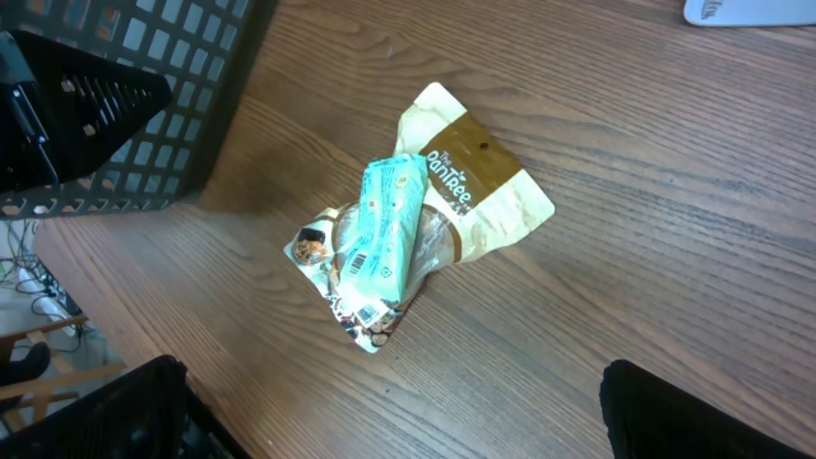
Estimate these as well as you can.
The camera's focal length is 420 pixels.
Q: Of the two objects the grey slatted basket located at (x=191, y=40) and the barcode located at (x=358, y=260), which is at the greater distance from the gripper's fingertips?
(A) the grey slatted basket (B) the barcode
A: A
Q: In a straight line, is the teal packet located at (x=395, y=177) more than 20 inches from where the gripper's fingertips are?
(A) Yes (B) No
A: B
